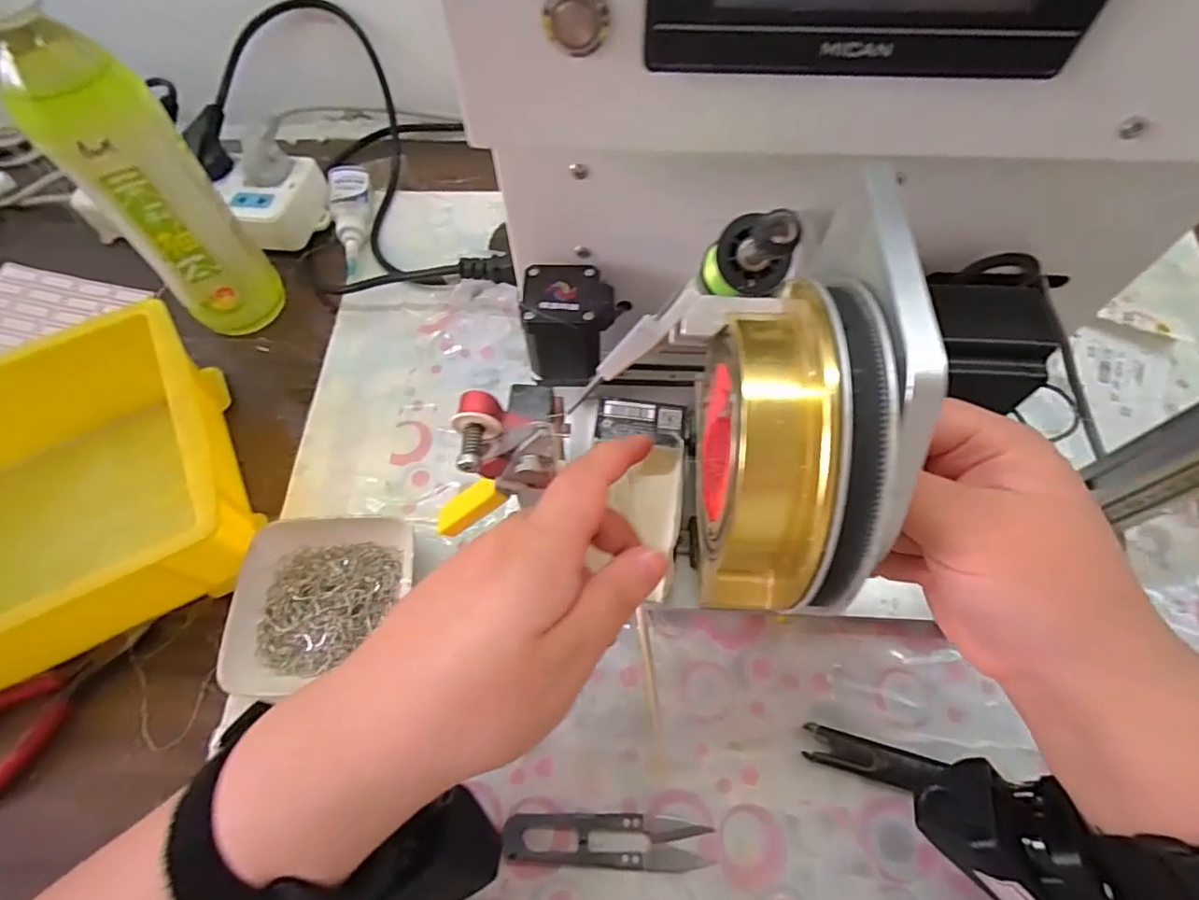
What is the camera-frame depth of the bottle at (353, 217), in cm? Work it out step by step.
Edges: (337, 167), (349, 282)
Actual size across the view ≈ 9.7 cm
Size in pixels = √((349 - 337)² + (282 - 167)²) = 116 px
Focal length ≈ 560 px
Distance = focal length · actual size / size in pixels = 560 · 9.7 / 116 = 46.8 cm
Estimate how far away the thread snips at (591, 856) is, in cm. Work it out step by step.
Edges: (505, 821), (712, 832)
Actual size across the view ≈ 10.2 cm
Size in pixels = √((712 - 505)² + (832 - 821)²) = 207 px
Distance = focal length · actual size / size in pixels = 560 · 10.2 / 207 = 27.6 cm
